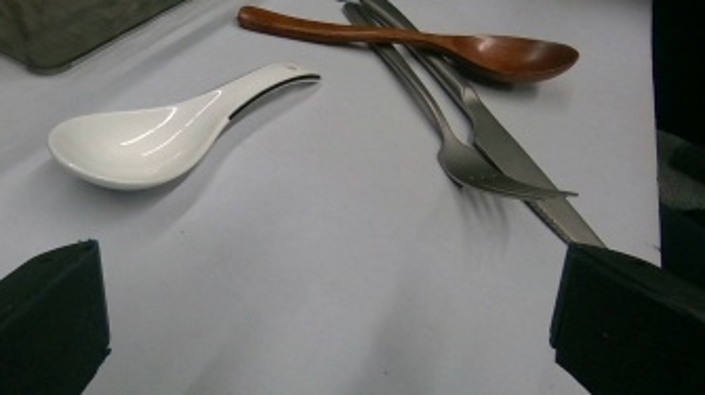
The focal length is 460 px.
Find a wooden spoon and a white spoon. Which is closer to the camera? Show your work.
Wooden spoon: pixel (512, 59), depth ≈ 24.7 cm
White spoon: pixel (129, 150), depth ≈ 16.9 cm
Compare the depths: 16.9 < 24.7
Closer: white spoon
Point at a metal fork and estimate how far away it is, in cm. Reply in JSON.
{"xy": [466, 167], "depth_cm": 20.1}
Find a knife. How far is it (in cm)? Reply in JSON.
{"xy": [497, 143], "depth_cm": 21.4}
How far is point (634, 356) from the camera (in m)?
0.071
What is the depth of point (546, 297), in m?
0.166
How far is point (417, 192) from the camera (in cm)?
19.0
